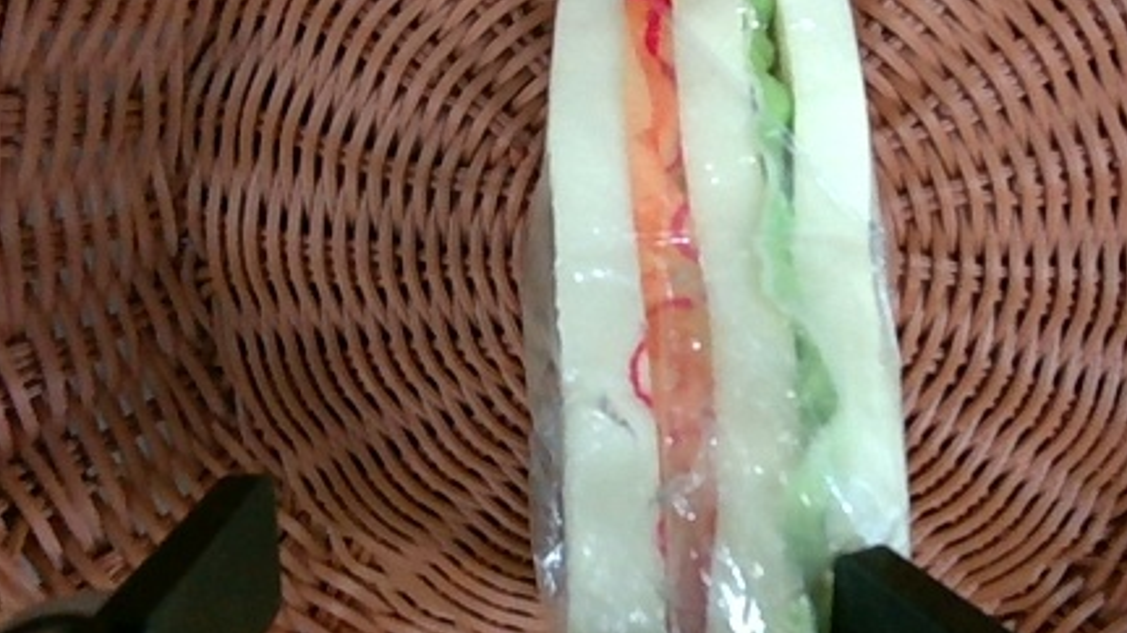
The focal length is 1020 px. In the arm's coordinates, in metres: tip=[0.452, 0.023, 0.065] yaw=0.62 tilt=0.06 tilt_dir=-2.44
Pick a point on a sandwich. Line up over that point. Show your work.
Sandwich: at (715, 393)
Going straight down, the gripper lands at: (580, 495)
Error right in the image: about 0.022 m
Error up in the image: about 0.020 m
Image right, in the arm's axes = (cos(yaw), sin(yaw)) = (cos(0.62), sin(0.62)) = (0.814, 0.581)
Image up, in the arm's axes = (-sin(yaw), cos(yaw)) = (-0.581, 0.814)
Move = error right * image right + error up * image up = 0.022 * (0.814, 0.581) + 0.020 * (-0.581, 0.814) = (0.006, 0.029) m
Target = tip + move = (0.452, 0.023) + (0.006, 0.029) = (0.458, 0.052) m
Length of the move = sqrt(0.006^2 + 0.029^2) = 0.030 m
Lined up to begin with (within 0.02 m)? 0.030 >= 0.02, so no
